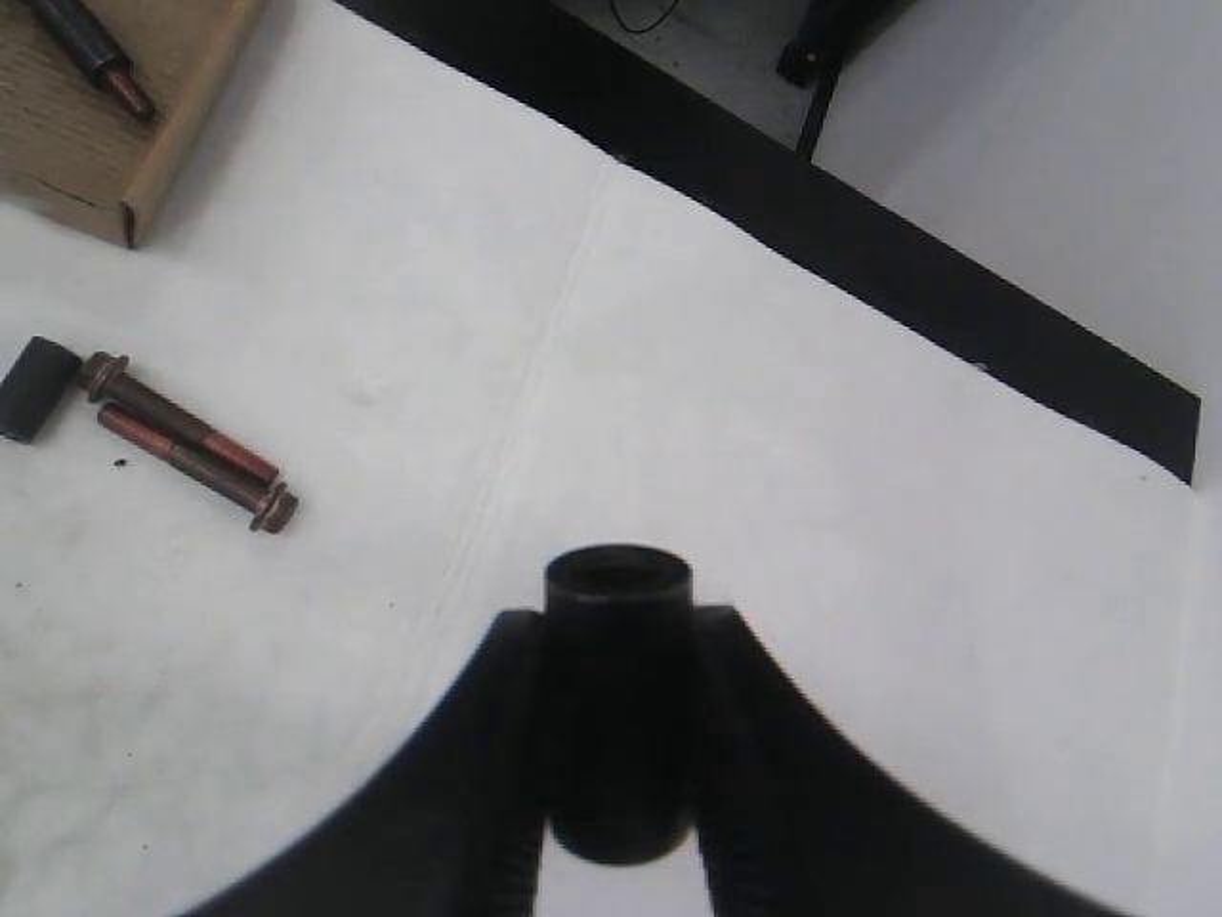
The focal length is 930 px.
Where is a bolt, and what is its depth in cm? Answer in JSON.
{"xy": [273, 505], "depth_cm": 33.9}
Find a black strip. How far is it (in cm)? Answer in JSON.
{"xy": [527, 48], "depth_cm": 44.3}
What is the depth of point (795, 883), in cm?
6.3
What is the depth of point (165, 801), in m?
0.319
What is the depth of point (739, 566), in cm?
42.2
